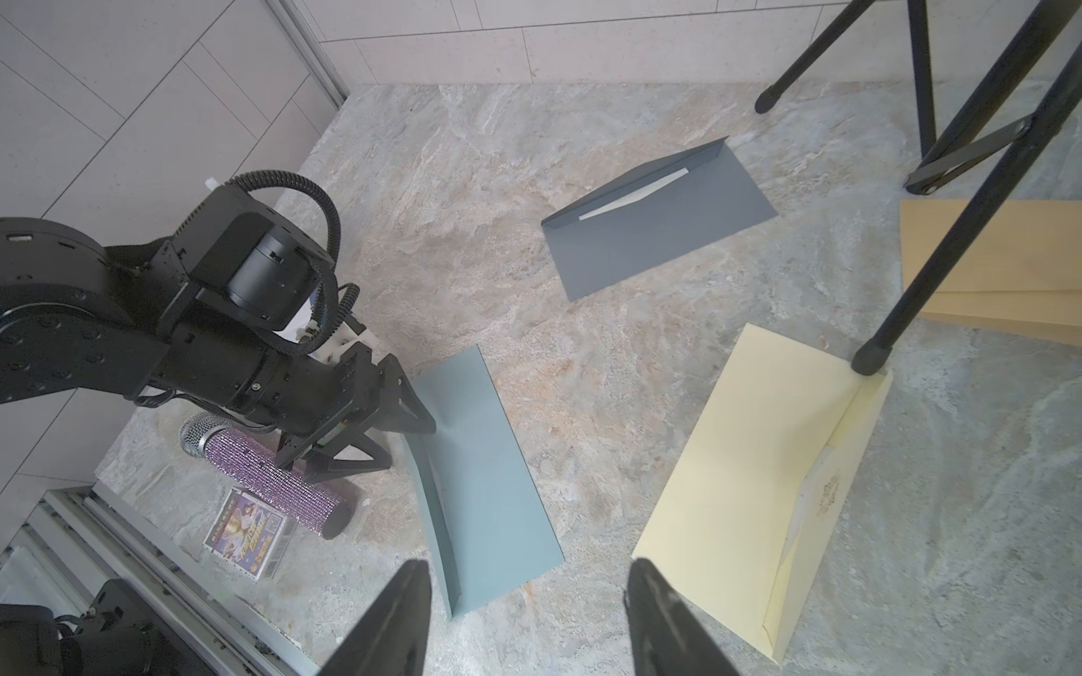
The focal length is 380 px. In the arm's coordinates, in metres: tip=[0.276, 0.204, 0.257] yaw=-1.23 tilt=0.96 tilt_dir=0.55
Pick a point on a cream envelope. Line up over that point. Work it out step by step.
Cream envelope: at (755, 467)
Where the gripper would land: (610, 567)
Gap right in the picture ≈ 0.122 m
Gap up in the picture ≈ 0.068 m
Picture right, in the arm's axes = (cos(yaw), sin(yaw)) = (cos(-1.23), sin(-1.23)) = (0.334, -0.942)
Picture up, in the arm's axes = (-sin(yaw), cos(yaw)) = (0.942, 0.334)
Move = gap right × picture right + gap up × picture up = 0.122 × (0.334, -0.942) + 0.068 × (0.942, 0.334) = (0.105, -0.092) m
New position = tip + move = (0.276, 0.204) + (0.105, -0.092) = (0.381, 0.112) m
Length of the move = √(0.105² + (-0.092)²) = 0.140 m
Lined up to begin with (within 0.02 m)? 0.140 ≥ 0.02, so no
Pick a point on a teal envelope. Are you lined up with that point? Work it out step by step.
Teal envelope: at (480, 467)
Where the gripper would land: (610, 567)
Gap right in the picture ≈ -0.117 m
Gap up in the picture ≈ 0.080 m
Picture right, in the arm's axes = (cos(yaw), sin(yaw)) = (cos(-1.23), sin(-1.23)) = (0.334, -0.942)
Picture up, in the arm's axes = (-sin(yaw), cos(yaw)) = (0.942, 0.334)
Move = gap right × picture right + gap up × picture up = -0.117 × (0.334, -0.942) + 0.080 × (0.942, 0.334) = (0.036, 0.137) m
New position = tip + move = (0.276, 0.204) + (0.036, 0.137) = (0.312, 0.341) m
Length of the move = √(0.036² + 0.137²) = 0.142 m
Lined up (within 0.02 m)? 0.142 ≥ 0.02, so no
